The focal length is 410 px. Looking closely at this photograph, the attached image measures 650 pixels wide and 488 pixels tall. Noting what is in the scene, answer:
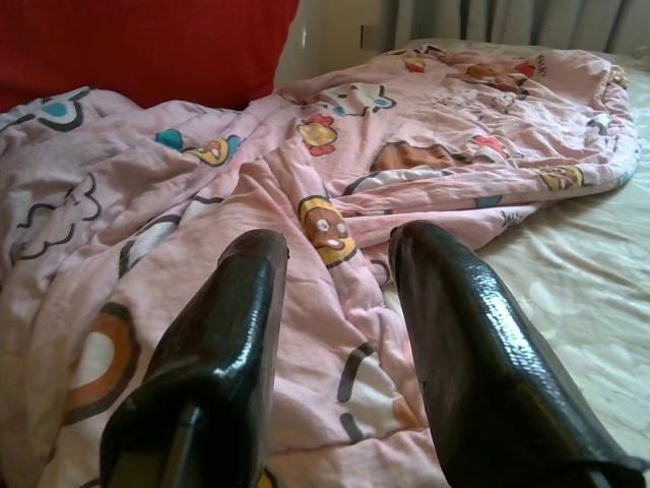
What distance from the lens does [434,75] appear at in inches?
39.66

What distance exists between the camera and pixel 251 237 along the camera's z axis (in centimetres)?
9.4

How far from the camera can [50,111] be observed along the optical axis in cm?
48.8

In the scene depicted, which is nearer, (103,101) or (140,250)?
(140,250)

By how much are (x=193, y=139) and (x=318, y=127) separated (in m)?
0.249

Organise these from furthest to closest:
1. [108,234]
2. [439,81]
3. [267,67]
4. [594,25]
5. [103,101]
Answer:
[594,25] → [439,81] → [267,67] → [103,101] → [108,234]

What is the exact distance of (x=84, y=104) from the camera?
0.525m

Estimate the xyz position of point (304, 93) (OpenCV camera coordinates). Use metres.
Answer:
(-0.040, -0.334, 0.919)

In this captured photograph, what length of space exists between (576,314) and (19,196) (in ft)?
1.923

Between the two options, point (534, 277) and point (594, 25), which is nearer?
point (534, 277)

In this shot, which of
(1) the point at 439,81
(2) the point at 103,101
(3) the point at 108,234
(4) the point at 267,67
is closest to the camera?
(3) the point at 108,234

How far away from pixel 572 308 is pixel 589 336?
35mm

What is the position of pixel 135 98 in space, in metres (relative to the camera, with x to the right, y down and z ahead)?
(-0.293, -0.224, 0.638)

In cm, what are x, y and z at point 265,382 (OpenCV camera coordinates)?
(-1.0, 2.5, 7.0)

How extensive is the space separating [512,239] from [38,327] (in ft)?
1.674

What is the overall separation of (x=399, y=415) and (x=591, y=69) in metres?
0.949

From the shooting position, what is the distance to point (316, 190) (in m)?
0.405

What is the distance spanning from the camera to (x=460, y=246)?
80 millimetres

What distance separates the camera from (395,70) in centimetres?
101.8

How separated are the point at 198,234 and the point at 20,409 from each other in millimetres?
216

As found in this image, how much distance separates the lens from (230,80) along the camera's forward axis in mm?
776

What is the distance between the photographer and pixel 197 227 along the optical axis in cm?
39.0

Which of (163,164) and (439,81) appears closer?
(163,164)
